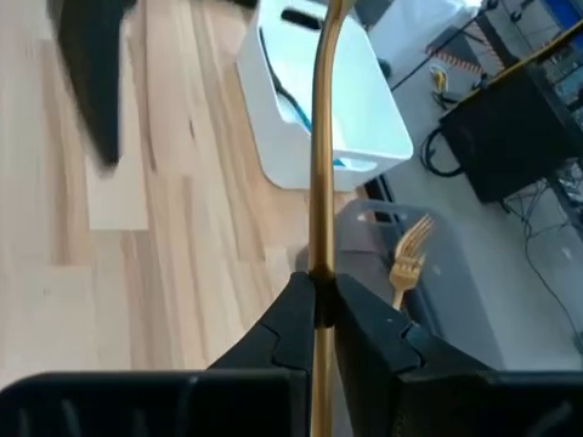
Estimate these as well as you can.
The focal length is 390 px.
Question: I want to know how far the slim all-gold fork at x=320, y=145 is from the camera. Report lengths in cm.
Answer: 10.1

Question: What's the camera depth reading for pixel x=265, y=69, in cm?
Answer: 37.4

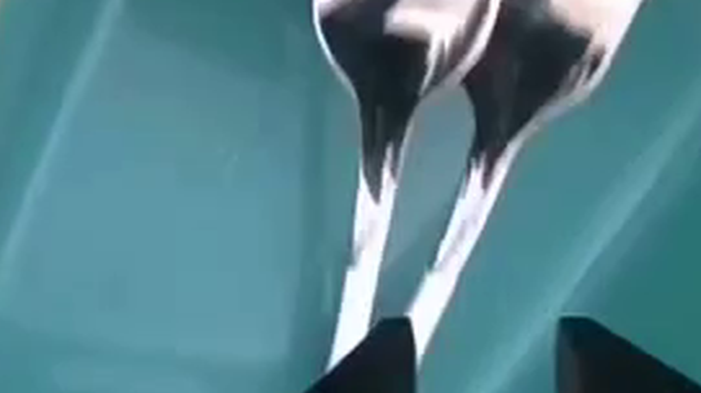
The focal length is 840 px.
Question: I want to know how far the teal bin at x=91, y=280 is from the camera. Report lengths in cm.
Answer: 15.4

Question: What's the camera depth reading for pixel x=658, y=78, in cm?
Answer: 16.0

